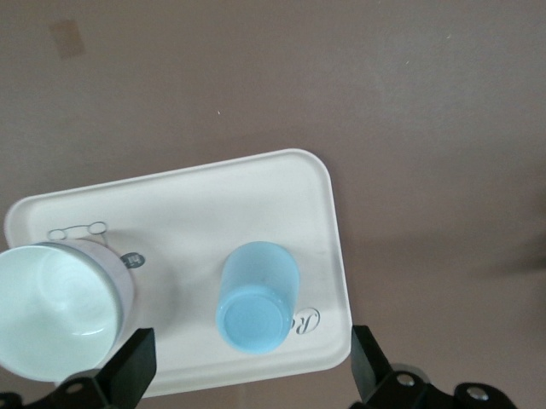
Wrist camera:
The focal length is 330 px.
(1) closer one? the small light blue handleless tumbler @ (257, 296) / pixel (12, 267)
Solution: The small light blue handleless tumbler @ (257, 296)
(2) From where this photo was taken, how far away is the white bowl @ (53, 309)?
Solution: Around 31.1 cm
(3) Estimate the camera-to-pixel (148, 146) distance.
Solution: Around 30.0 cm
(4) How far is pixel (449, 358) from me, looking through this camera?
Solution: Around 33.6 cm
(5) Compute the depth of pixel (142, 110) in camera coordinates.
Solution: Around 29.5 cm
